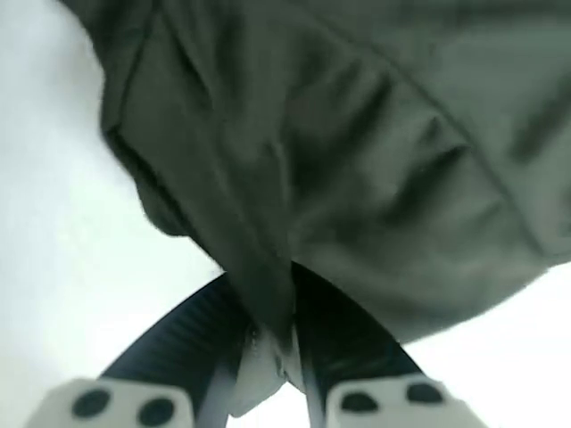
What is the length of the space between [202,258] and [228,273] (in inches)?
0.39

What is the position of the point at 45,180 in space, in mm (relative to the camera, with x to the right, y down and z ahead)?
(-73, -10, 119)

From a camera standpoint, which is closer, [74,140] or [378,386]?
[378,386]

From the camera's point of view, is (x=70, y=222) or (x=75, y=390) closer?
(x=75, y=390)

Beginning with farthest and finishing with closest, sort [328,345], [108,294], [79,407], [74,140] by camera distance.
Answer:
[108,294] > [74,140] > [328,345] > [79,407]

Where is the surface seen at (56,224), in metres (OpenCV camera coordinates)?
(-0.074, 0.003, 0.125)

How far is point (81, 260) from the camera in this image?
0.130 meters

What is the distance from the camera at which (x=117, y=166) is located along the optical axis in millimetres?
116

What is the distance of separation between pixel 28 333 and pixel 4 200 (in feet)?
0.170

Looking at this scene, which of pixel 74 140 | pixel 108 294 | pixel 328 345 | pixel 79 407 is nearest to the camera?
pixel 79 407

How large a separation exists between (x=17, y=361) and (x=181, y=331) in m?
0.096

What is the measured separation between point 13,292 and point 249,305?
3.32 inches

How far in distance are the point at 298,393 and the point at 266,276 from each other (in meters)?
0.054

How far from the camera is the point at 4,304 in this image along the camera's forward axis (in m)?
0.138

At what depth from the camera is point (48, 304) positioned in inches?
5.43

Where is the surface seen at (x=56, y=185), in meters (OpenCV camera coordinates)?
(-0.070, -0.008, 0.119)

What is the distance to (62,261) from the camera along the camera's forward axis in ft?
0.428

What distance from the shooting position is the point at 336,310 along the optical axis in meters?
0.106

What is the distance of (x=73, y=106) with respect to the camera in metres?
0.109

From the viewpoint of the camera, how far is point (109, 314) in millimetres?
139

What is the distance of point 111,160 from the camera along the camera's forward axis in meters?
0.115

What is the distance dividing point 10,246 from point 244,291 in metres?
0.077

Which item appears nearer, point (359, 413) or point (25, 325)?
point (359, 413)
